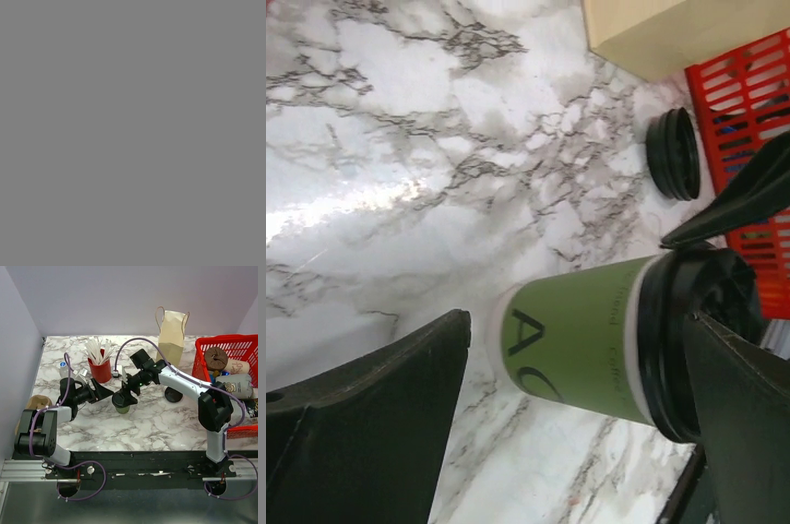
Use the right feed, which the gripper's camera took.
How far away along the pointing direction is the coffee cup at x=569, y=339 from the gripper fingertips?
13 mm
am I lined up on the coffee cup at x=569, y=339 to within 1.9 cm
Nope
